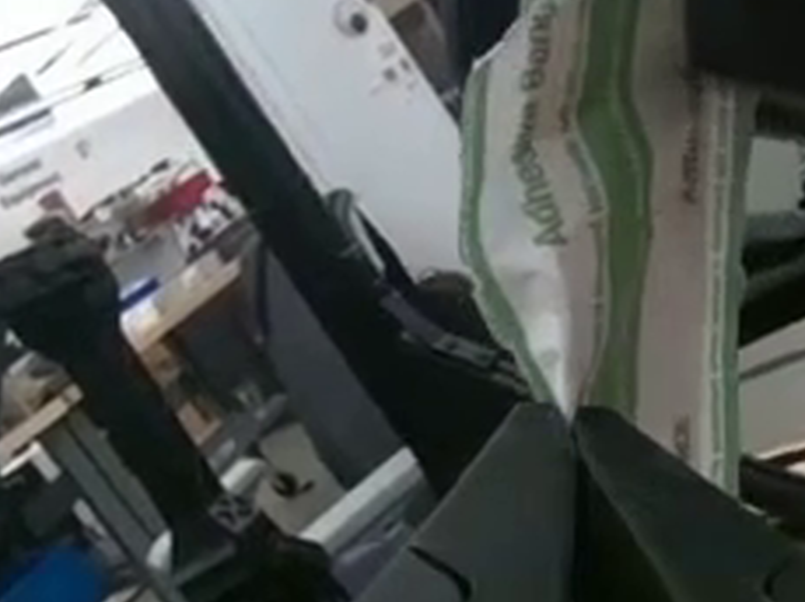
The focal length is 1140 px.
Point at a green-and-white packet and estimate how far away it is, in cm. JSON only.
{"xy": [603, 222], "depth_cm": 11.0}
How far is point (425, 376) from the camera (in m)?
0.663
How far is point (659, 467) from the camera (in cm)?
9.0
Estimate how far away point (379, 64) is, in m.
3.673
